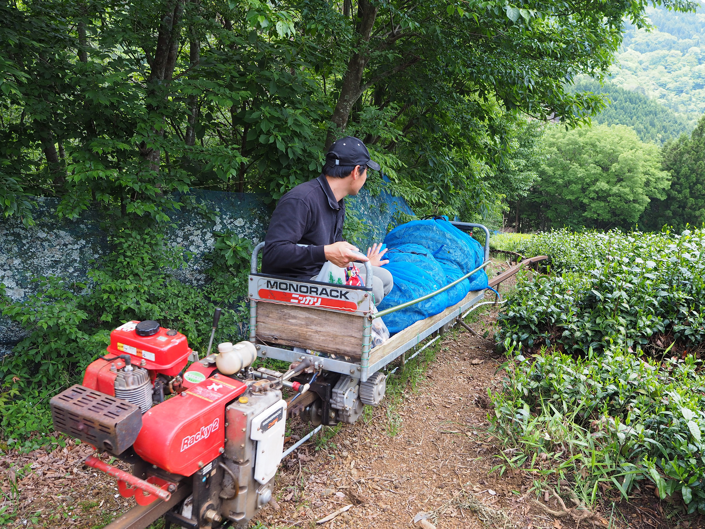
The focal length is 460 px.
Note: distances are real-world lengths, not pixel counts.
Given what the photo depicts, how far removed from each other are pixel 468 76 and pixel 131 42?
3747 mm

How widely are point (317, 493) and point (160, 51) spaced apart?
13.9ft

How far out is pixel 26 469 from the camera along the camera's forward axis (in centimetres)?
300

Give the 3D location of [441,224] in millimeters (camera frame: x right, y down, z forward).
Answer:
(1038, -474, 5410)

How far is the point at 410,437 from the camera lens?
3.60m

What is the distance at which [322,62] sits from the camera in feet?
16.1

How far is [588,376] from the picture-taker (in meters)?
3.56

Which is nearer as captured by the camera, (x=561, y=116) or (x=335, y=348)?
(x=335, y=348)

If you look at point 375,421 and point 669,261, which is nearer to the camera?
point 375,421

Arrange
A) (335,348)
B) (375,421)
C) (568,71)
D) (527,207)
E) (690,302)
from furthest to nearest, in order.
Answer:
(527,207) > (568,71) > (690,302) > (375,421) > (335,348)

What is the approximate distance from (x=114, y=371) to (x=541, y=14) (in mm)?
5322

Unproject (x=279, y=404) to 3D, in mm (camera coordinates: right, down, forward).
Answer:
(-350, 675, 2227)

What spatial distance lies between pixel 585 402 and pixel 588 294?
5.80 feet

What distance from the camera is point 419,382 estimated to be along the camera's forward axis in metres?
4.52

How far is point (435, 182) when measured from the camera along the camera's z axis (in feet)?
24.7

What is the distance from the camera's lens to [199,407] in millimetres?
1964

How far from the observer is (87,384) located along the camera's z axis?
6.86ft

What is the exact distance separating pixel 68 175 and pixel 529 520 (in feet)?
13.7

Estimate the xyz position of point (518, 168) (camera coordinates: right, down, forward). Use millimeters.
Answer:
(10249, -5927, 28562)

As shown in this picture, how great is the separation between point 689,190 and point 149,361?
5111cm

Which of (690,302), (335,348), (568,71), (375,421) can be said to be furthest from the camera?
(568,71)

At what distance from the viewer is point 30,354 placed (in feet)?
11.4

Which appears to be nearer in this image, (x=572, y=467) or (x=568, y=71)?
(x=572, y=467)
